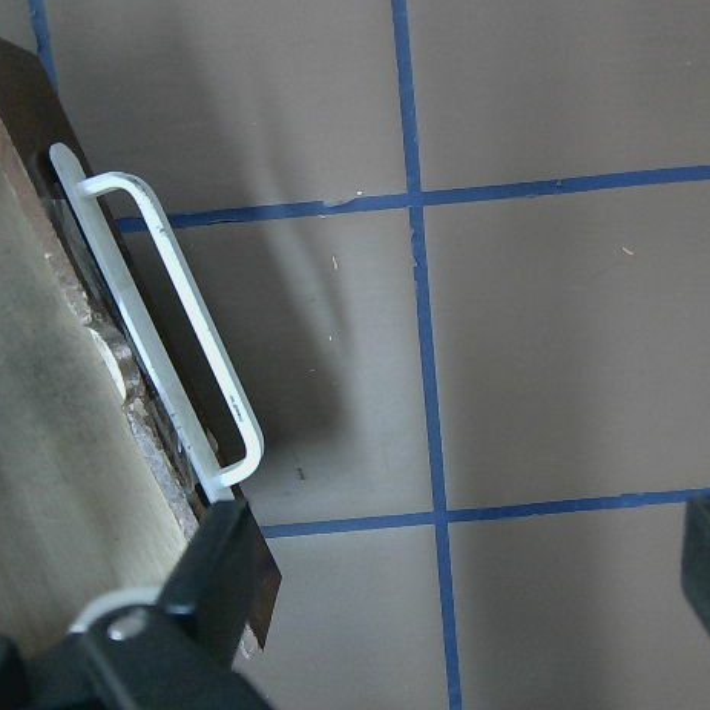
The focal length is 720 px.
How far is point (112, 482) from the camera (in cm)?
40.3
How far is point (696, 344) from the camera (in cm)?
51.7
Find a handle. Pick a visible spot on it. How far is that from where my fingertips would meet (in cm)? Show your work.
Where the fingertips would meet: at (467, 512), depth ≈ 15.9 cm
Handle: at (82, 189), depth ≈ 34.0 cm
Forward = object depth − fingertip depth = 34.0 − 15.9 = 18.1 cm
Right of the fingertips ≈ -17.0 cm
Down from the fingertips ≈ -10.9 cm
Total distance = √(forward² + right² + down²) = √(18.1² + (-17.0)² + (-10.9)²) = 27.1 cm
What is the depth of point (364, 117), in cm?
48.7
